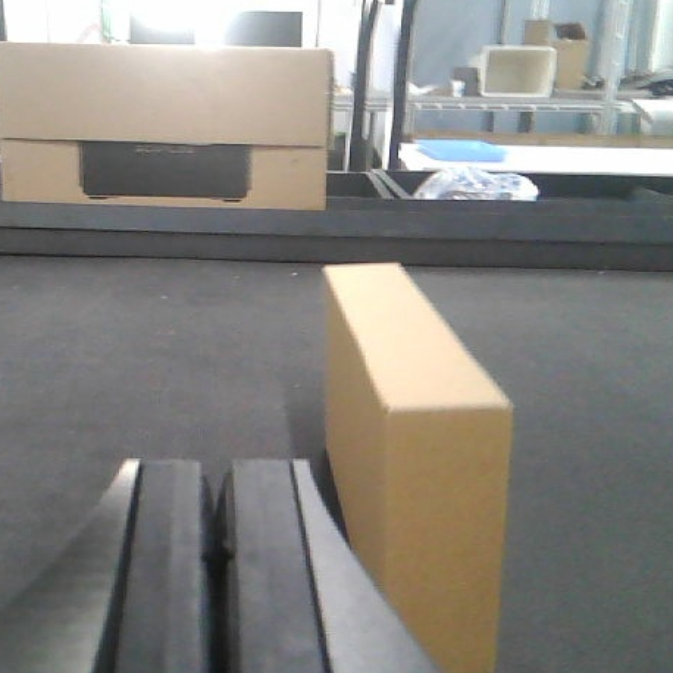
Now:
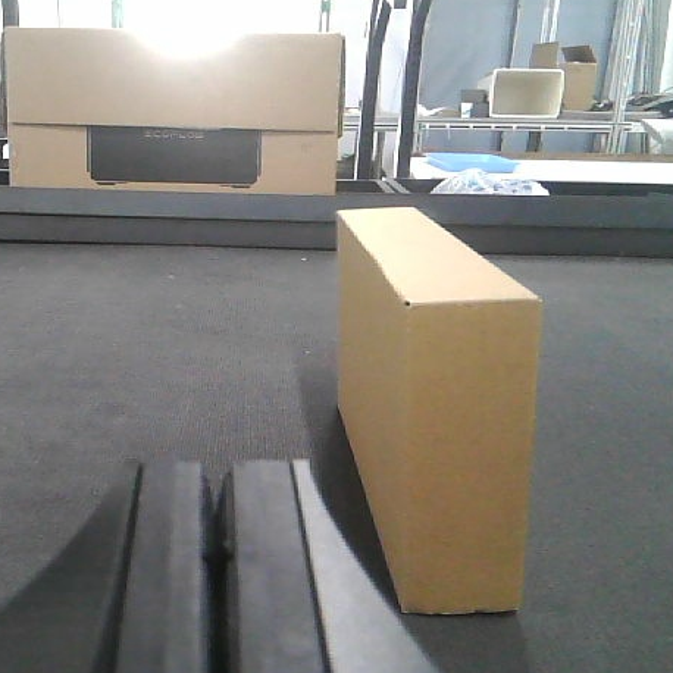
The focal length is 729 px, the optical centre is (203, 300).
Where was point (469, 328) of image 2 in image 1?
[446, 430]
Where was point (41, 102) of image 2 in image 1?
[33, 116]
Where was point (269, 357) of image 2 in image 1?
[260, 391]
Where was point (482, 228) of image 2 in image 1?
[471, 242]
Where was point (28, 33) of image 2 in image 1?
[18, 47]
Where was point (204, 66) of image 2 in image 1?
[195, 81]
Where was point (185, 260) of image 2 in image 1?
[177, 276]
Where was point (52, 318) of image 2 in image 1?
[47, 346]
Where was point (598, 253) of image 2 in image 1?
[582, 265]
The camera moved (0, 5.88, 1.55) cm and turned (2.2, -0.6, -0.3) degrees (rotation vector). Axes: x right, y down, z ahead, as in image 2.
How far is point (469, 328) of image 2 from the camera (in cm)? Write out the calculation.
Same point in image 1: (446, 430)
Lens distortion: small
Corrected for the turn = (446, 430) rotated by (-2.2, 0.6, 0.3) degrees = (456, 461)
Disparity in y = 461 - 328 = 133 px
Pixels from centre = 461 - 300 = 161 px
Depth = (focal length * move down - pixels from centre * move ahead) / disparity = (729 * 5.88 - 161 * 1.55) / 133 = (4286.52 - 249.55) / 133 = 4036.97 / 133 = 30.4 cm
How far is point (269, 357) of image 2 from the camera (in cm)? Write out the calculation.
Same point in image 1: (260, 391)
Lens distortion: small
Corrected for the turn = (260, 391) rotated by (-2.2, 0.6, 0.3) degrees = (267, 420)
Disparity in y = 420 - 357 = 63 px
Pixels from centre = 420 - 300 = 120 px
Depth = (focal length * move down - pixels from centre * move ahead) / disparity = (729 * 5.88 - 120 * 1.55) / 63 = (4286.52 - 186) / 63 = 4100.52 / 63 = 65.1 cm
